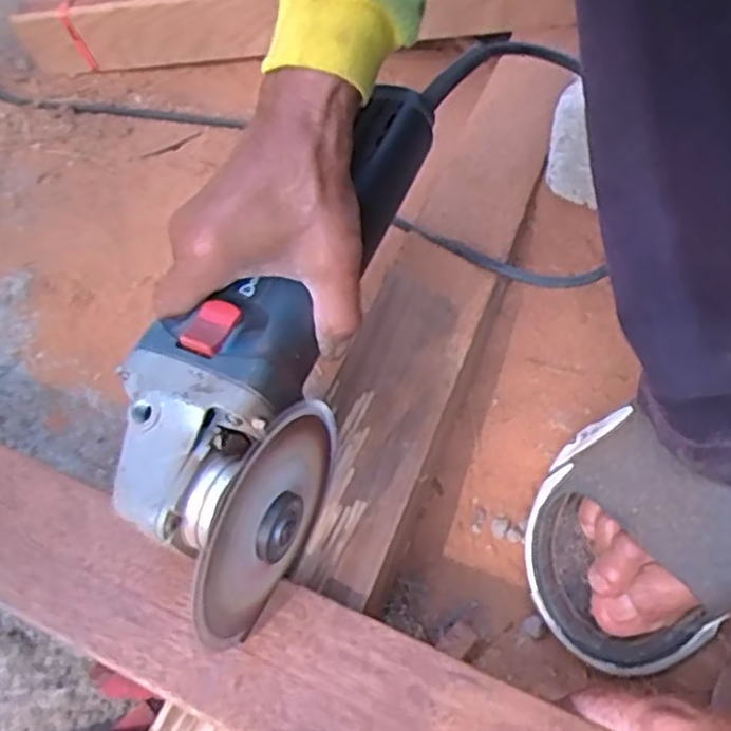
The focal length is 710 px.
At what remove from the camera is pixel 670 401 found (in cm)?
30.9

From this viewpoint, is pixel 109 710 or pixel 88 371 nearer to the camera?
pixel 109 710

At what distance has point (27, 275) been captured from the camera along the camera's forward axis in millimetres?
524

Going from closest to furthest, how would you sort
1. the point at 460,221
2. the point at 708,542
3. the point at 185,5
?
the point at 708,542, the point at 460,221, the point at 185,5

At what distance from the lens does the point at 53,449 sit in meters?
0.441

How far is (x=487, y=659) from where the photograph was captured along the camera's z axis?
0.360 meters

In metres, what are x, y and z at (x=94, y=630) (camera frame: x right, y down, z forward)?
(-0.116, 0.114, 0.306)

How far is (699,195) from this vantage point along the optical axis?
0.734 feet

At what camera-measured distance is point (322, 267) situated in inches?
12.04

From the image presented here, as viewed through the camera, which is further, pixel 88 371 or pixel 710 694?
pixel 88 371

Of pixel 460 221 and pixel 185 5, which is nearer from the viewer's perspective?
pixel 460 221

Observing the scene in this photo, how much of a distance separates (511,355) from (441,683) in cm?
22.7

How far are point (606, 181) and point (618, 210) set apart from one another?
0.56 inches

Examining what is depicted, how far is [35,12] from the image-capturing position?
2.337 feet

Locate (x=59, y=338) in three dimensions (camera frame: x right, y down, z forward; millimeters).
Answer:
(-210, -19, 489)

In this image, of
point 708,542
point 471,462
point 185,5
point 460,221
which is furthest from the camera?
point 185,5

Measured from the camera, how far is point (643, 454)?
0.365 metres

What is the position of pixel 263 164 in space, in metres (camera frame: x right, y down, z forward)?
(-0.043, -0.084, 0.298)

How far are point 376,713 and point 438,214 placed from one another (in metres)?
0.307

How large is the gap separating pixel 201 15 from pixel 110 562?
52.9 cm

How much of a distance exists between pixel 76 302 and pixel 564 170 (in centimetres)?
35.2

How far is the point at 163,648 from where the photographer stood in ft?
0.990

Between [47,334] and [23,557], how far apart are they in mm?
209
